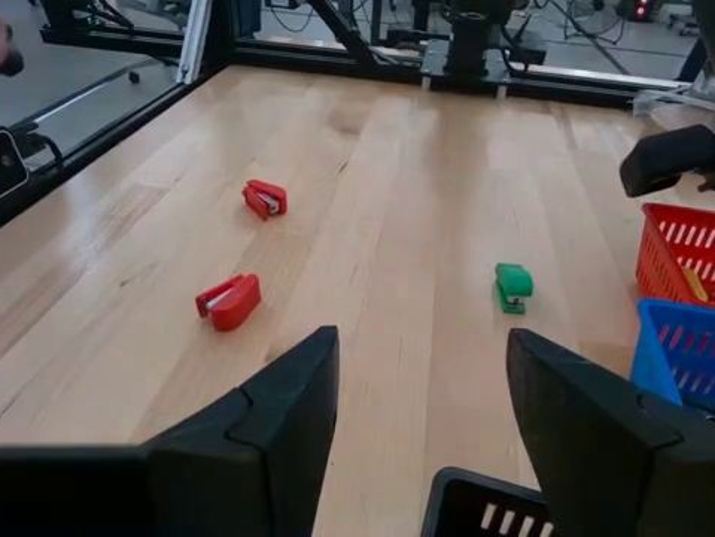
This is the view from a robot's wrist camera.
Query: What is the remaining forward travel for the fingers to reach the blue basket near (714, 352)? (Unit: millimeters) Answer in JSON.
Result: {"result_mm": 129}
Query: quick one: wrist camera frame, up or down for the fingers to point at the black basket near (478, 506)
Answer in JSON.
Result: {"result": "down"}
Query: My fingers vs the black basket near (478, 506): how far apart, left to right? (Unit: millimeters) Answer in JSON. Use signs: + is right.
Result: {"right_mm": 24}
Query: How big is the sideways gap from the hand to the blue basket near (714, 352), and which way? (Unit: millimeters) Answer in JSON. Use signs: + is right.
Result: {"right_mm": 169}
Query: If I want the jaws centered on the blue basket near (714, 352) vertically in the wrist view, how far up or down do I go? (Unit: millimeters) Answer in JSON. Count down as positive.
Result: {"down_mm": 78}
